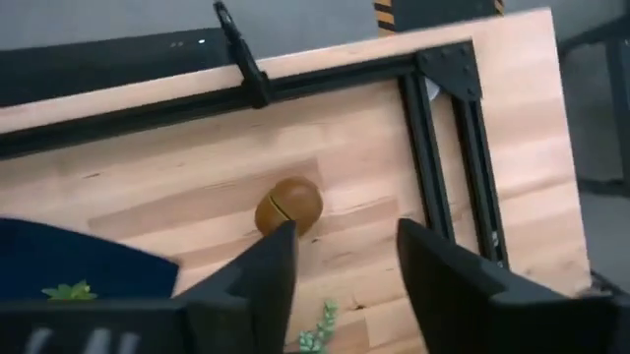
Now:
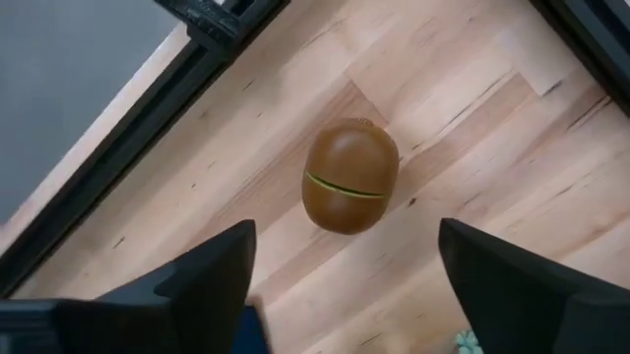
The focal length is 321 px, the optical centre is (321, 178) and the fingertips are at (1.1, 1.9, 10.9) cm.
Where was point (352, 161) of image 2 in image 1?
[300, 203]
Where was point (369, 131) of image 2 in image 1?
[314, 191]
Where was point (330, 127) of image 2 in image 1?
[296, 179]
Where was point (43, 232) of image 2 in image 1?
[33, 140]
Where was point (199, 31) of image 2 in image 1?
[249, 86]
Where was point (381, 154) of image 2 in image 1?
[315, 207]
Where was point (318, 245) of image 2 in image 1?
[247, 242]
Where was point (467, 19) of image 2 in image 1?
[385, 159]
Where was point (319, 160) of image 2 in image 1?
[281, 193]
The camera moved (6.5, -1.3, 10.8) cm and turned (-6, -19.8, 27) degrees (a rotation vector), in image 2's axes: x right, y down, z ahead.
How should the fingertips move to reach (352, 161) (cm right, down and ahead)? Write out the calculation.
Same point in image 1: (300, 203)
Lens distortion: small
Corrected for the turn = (300, 203) rotated by (6, 19.8, -27) degrees = (416, 151)
Disparity in x = 416 - 352 = 64 px
Pixels from centre = 416 - 321 = 95 px
Depth = (focal length × move right - pixels from centre × move ahead) / disparity = (321 × 6.5 - 95 × 10.8) / 64 = (2086.5 - 1026) / 64 = 1060.5 / 64 = 16.6 cm
Right of the camera = (x - centre x) × depth / focal length = (352 - 321) × 16.6 / 321 = 1.6 cm
Down from the camera = (y - centre y) × depth / focal length = (161 - 178) × 16.6 / 321 = -0.9 cm
Offset = (right, down, depth) - fingertips = (1.6, -0.9, 16.6) - (1.1, 1.9, 10.9) = (0.5, -2.8, 5.7) cm
Between the fingers? no
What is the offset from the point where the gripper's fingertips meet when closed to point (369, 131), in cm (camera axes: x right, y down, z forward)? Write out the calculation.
Same point in image 1: (314, 191)
Lens distortion: small
Corrected for the turn = (314, 191) rotated by (6, 19.8, -27) degrees = (424, 133)
Disparity in x = 424 - 369 = 55 px
Pixels from centre = 424 - 321 = 103 px
Depth = (focal length × move right - pixels from centre × move ahead) / disparity = (321 × 6.5 - 103 × 10.8) / 55 = (2086.5 - 1112.4) / 55 = 974.1 / 55 = 17.7 cm
Right of the camera = (x - centre x) × depth / focal length = (369 - 321) × 17.7 / 321 = 2.6 cm
Down from the camera = (y - centre y) × depth / focal length = (131 - 178) × 17.7 / 321 = -2.6 cm
Offset = (right, down, depth) - fingertips = (2.6, -2.6, 17.7) - (1.1, 1.9, 10.9) = (1.5, -4.5, 6.8) cm
Between the fingers? no
